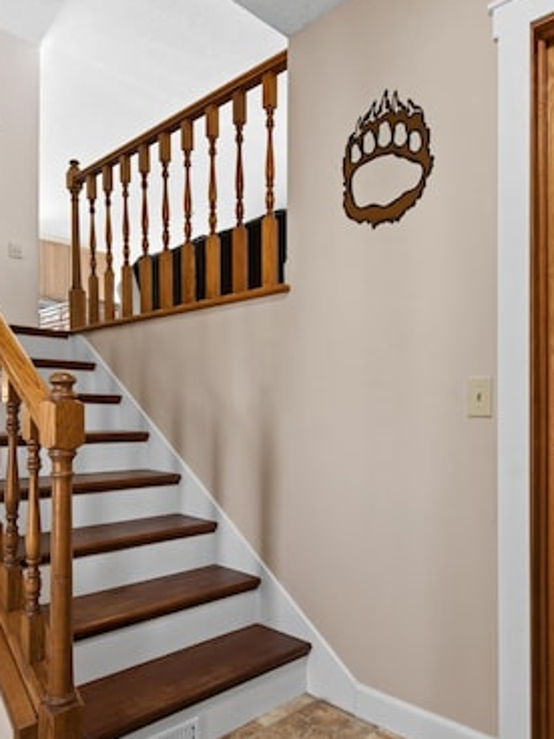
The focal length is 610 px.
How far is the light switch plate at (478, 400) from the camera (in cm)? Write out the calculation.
Endpoints: (480, 376), (480, 418)
Real size ≈ 11.6 cm
Size in pixels = 418 − 376 = 42 px
Distance = focal length × real size / size in pixels = 610 × 11.6 / 42 = 168.5 cm
